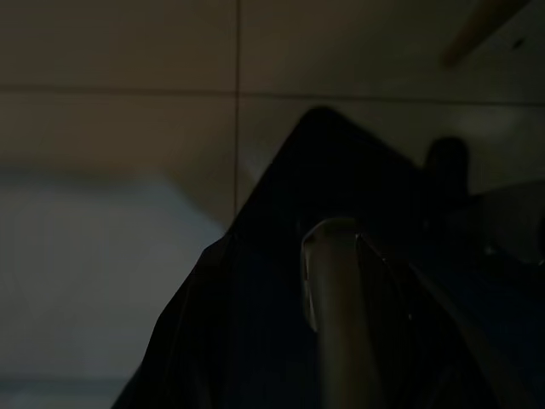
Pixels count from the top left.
What's the distance to the spot at pixel [379, 273] from the camera position? (Unit: centimeters) Answer in a sentence.
That's 8.9cm.
What's the distance to the spot at pixel [246, 35] from the camera position? (Unit: centimeters) Answer in a sentence.
That's 55.3cm.
What's the distance to the spot at pixel [238, 142] from the camera position? (Unit: centimeters) Answer in a sentence.
That's 59.2cm.
What's the distance to the spot at pixel [363, 273] from the camera position? (Unit: centimeters) Answer in a sentence.
That's 10.0cm.
What's the distance to the spot at pixel [248, 131] from the camera position? (Unit: centimeters) Answer in a sentence.
That's 58.9cm.
What's the distance to the spot at pixel [450, 313] from the camera position? (Unit: centimeters) Answer in a sentence.
That's 7.1cm.
How far from the spot at pixel [379, 273] is the spot at pixel [252, 100]? (Unit: centimeters) Tell me briefly.
52.7cm or so.
Report the depth value at the spot at pixel [252, 100]. (Unit: centimeters) Tell me briefly.
Depth: 57.4cm.
